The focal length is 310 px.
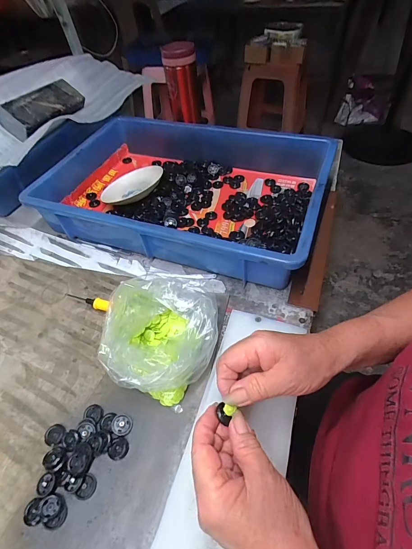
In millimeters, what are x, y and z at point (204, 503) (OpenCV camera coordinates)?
(-1, 151, 203)

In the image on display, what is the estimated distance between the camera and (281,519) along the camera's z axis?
19.5 centimetres

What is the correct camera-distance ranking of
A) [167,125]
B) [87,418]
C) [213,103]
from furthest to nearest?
[213,103] → [167,125] → [87,418]

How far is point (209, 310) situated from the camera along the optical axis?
35.3cm

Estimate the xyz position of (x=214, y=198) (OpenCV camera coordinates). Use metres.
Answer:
(0.015, -0.133, 0.535)

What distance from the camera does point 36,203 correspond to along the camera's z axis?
0.44m

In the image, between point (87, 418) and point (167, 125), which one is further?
point (167, 125)

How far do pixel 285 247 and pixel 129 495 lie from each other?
1.090 ft

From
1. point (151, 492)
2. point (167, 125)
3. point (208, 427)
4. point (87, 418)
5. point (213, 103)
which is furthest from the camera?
point (213, 103)

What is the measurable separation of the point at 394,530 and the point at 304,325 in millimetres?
213

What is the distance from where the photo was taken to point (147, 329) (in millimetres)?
373

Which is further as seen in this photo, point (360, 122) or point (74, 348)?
point (360, 122)

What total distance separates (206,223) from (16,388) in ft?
1.10

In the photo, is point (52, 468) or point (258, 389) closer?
point (258, 389)

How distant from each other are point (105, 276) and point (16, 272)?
0.456 ft

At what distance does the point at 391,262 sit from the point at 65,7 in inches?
66.90

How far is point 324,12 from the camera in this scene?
120.1 cm

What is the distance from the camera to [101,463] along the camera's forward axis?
0.30 metres

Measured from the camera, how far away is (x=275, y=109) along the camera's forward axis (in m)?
1.70

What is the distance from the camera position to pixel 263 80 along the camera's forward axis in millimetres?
1382

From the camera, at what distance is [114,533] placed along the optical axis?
26.4 centimetres

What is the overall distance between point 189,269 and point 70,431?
0.24m

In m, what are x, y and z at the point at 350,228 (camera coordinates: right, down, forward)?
(0.616, -0.197, 1.307)
